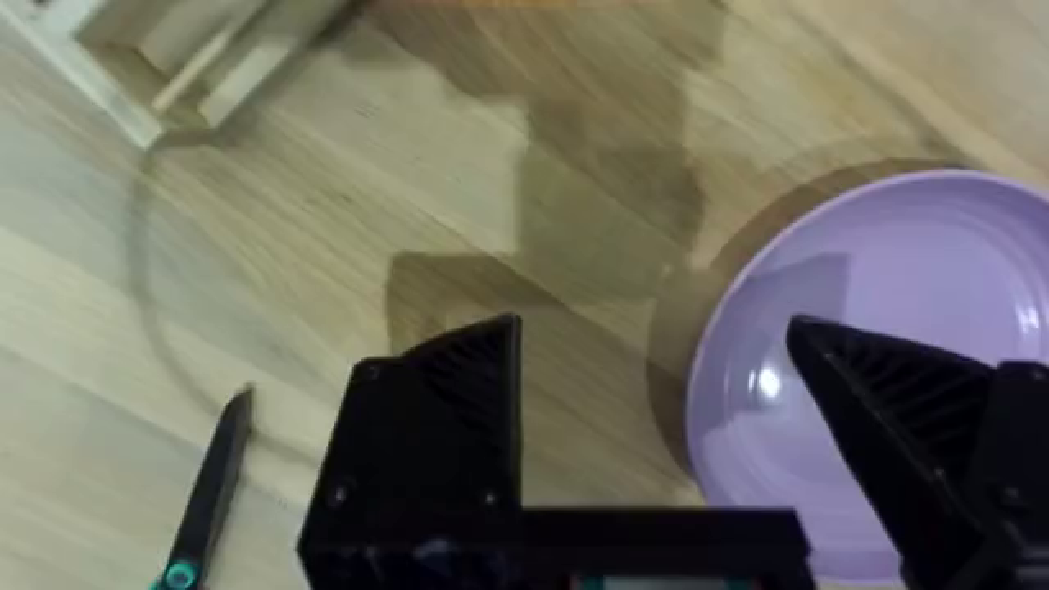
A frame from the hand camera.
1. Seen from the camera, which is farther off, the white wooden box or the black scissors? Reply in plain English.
When the white wooden box and the black scissors are compared by camera distance, the farther is the black scissors.
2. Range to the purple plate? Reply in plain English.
From the look of it, the purple plate is 0.252 m from the camera.
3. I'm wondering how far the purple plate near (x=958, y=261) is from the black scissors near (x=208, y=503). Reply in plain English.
From the black scissors near (x=208, y=503) to the purple plate near (x=958, y=261) it is 0.332 m.
